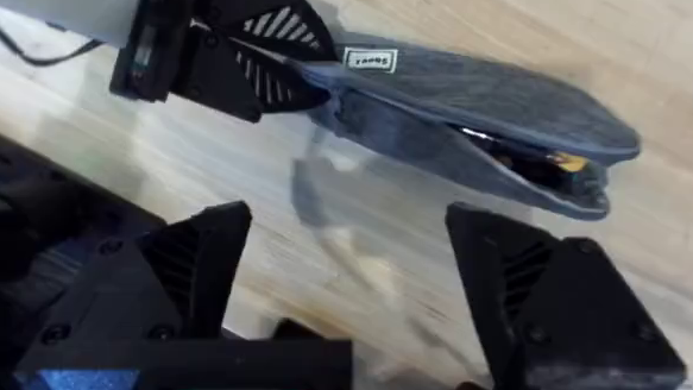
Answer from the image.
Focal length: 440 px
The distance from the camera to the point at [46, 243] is 13.5 inches.
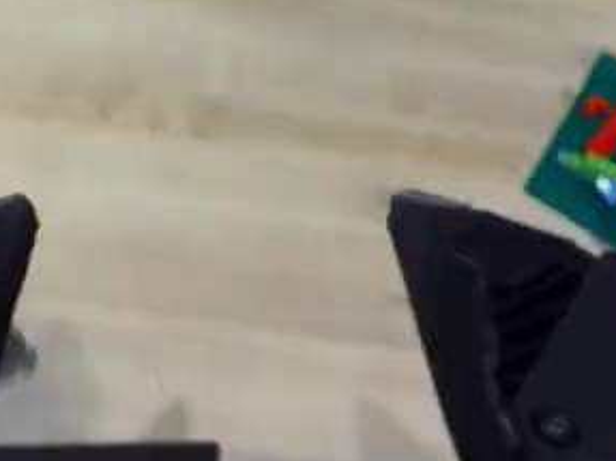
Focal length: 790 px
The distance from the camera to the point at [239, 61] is 23.8 inches.
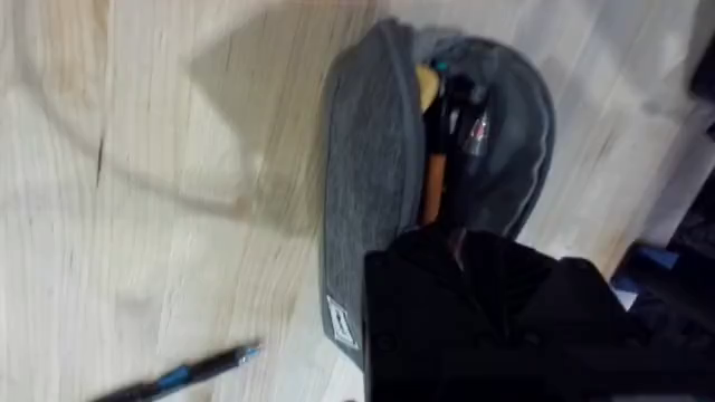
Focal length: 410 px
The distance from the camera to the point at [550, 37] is 10.5 inches.
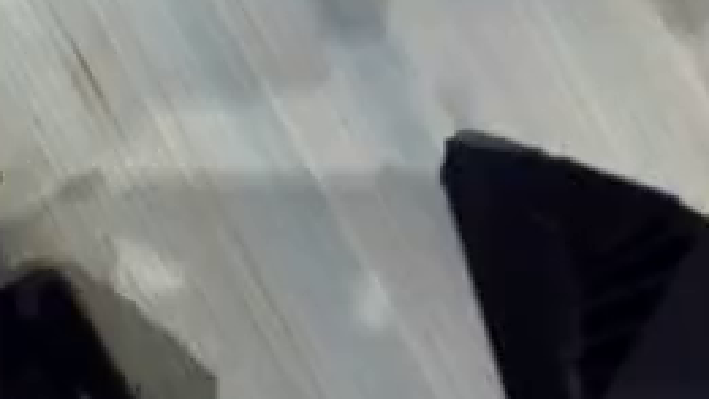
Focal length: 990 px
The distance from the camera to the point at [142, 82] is 14.1 inches.
